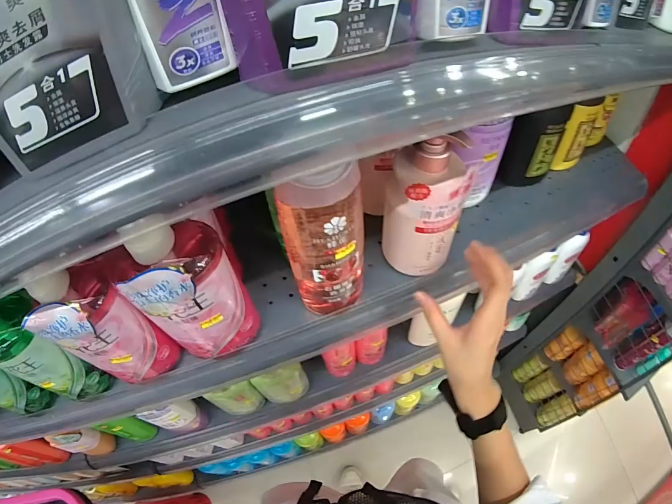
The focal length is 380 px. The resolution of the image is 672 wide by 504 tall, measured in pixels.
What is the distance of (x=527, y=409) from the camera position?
4.070 feet

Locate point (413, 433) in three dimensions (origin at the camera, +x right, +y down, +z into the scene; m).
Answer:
(0.263, 0.615, 1.176)

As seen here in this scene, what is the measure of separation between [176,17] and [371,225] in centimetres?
35.7

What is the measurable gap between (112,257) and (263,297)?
0.633ft

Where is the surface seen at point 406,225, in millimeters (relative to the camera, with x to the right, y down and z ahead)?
(69, -26, 372)

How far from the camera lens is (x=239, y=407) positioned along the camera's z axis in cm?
62.0

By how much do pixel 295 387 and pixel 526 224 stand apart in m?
0.464

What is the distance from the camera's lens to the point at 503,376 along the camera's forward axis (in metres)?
1.305

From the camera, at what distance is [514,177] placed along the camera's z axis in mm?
492

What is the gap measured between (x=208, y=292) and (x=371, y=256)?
0.725 ft

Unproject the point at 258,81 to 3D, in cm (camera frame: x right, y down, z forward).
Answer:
(-3.8, -8.3, 17.1)

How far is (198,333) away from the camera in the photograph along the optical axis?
333 millimetres

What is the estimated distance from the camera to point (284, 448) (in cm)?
104.9

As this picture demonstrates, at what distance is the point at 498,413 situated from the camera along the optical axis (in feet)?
1.159

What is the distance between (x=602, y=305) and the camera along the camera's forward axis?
740 millimetres

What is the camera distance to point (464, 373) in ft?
1.162

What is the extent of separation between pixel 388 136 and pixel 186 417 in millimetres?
593
